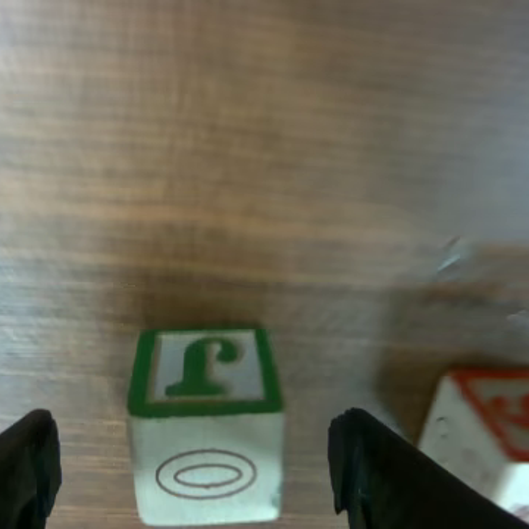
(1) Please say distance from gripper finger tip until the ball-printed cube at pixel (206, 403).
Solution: 1.0 centimetres
